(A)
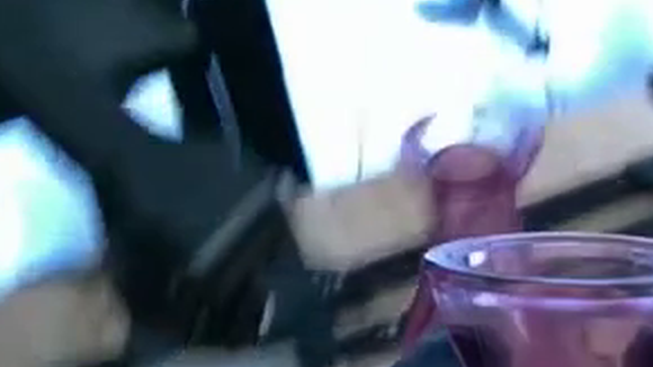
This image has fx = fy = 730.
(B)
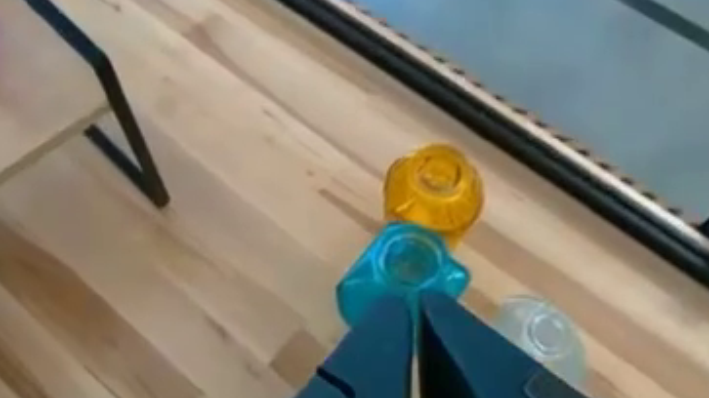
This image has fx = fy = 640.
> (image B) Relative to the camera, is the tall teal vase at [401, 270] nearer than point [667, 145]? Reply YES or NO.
YES
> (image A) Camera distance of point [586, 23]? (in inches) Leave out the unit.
95.5
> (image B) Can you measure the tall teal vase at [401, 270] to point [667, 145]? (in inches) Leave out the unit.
59.4
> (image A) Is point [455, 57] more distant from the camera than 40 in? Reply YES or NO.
YES
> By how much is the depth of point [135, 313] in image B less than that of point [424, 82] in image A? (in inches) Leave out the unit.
71.6
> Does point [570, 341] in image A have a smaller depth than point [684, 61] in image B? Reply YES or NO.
YES
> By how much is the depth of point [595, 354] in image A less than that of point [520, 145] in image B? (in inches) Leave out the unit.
18.9
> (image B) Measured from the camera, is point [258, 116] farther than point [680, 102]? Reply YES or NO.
NO
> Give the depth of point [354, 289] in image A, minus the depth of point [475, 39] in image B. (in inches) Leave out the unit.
-49.6
